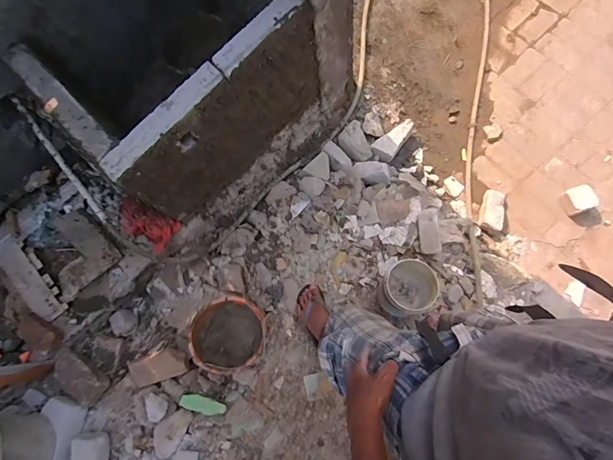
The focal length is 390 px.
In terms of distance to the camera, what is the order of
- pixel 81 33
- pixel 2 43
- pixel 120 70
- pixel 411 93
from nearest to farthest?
pixel 2 43 < pixel 81 33 < pixel 120 70 < pixel 411 93

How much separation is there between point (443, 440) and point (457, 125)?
155.6 cm

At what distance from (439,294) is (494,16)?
133.0 cm

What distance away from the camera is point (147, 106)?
4.820ft

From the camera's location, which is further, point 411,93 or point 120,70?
point 411,93

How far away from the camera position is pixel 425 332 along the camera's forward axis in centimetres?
65.5

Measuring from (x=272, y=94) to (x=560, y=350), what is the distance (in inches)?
41.88

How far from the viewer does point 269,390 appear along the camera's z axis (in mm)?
1344

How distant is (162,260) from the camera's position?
1431mm

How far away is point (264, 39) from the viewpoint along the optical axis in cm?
100.6

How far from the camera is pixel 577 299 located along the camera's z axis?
144.3 cm

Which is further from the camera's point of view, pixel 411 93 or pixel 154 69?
pixel 411 93

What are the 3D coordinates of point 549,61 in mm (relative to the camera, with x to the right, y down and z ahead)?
(1066, -740, 1702)

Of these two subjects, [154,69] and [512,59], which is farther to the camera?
[512,59]

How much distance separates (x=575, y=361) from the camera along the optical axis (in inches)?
11.79

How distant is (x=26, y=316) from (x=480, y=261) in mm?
1667

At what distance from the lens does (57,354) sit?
1385 millimetres

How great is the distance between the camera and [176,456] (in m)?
1.290

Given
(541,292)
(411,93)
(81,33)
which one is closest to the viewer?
(81,33)

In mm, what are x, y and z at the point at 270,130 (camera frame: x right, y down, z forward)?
(-128, -348, 1364)

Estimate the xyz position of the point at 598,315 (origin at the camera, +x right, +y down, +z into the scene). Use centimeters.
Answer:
(107.3, 31.4, 142.7)

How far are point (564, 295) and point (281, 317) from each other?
1.066 meters

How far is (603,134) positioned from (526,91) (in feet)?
1.154
